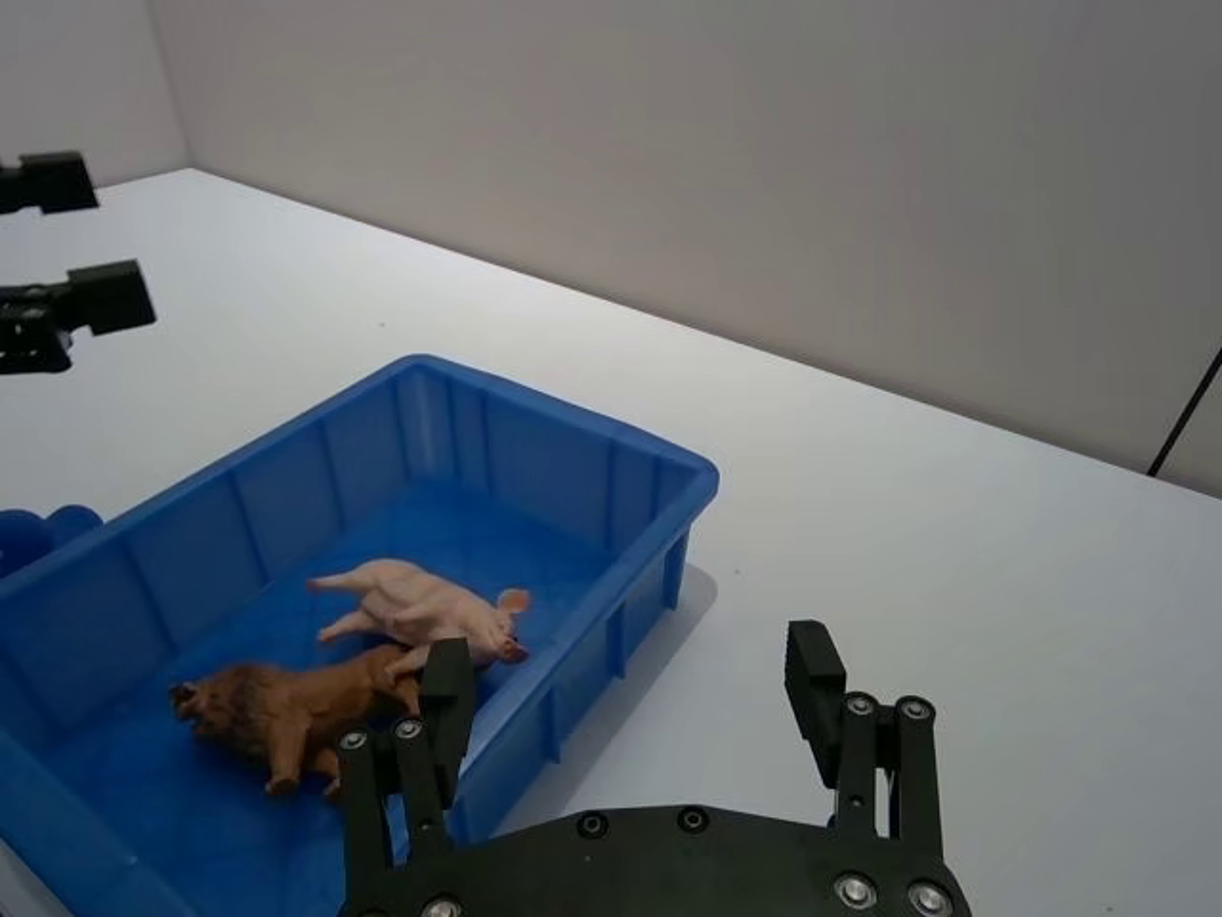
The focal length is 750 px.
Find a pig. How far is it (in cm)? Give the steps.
Pixel: (413, 606)
Endpoints: (419, 568), (419, 669)
Apparent span = 669 - 568 = 101 px
Real span ≈ 4.2 cm
Depth = focal length * real span / apparent span = 750 * 4.2 / 101 = 31.2 cm
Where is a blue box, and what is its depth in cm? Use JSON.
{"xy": [440, 463], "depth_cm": 40.6}
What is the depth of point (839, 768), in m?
0.139
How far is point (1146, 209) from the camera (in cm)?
38.7
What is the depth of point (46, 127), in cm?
70.2
